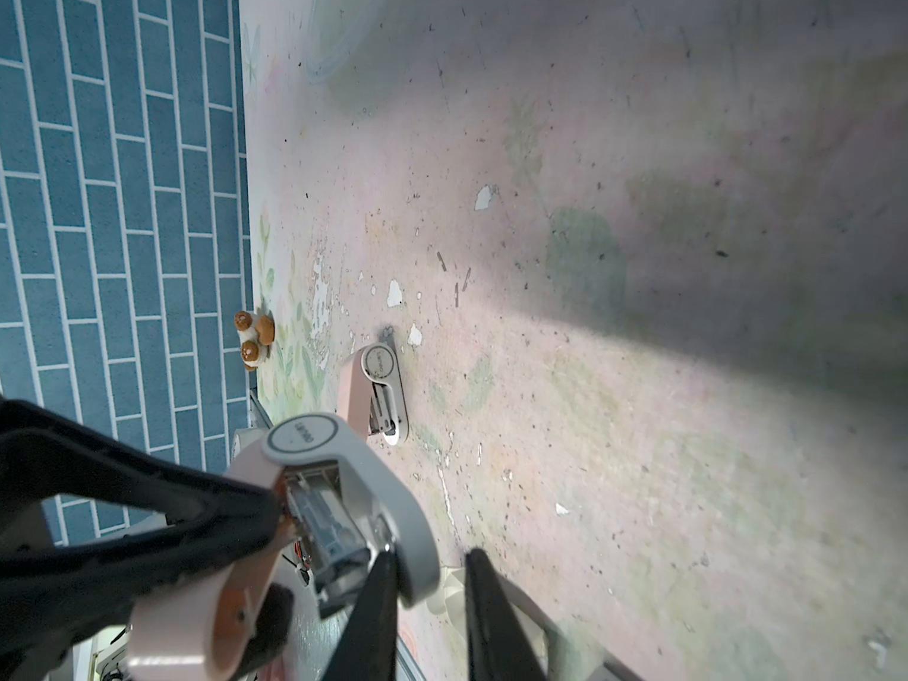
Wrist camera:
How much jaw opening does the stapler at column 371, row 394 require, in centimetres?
4.3 centimetres
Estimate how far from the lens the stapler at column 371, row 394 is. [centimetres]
26.7 centimetres
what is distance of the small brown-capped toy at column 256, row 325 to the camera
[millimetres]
578 millimetres
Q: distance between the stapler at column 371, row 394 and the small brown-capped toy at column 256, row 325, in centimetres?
37.9 centimetres
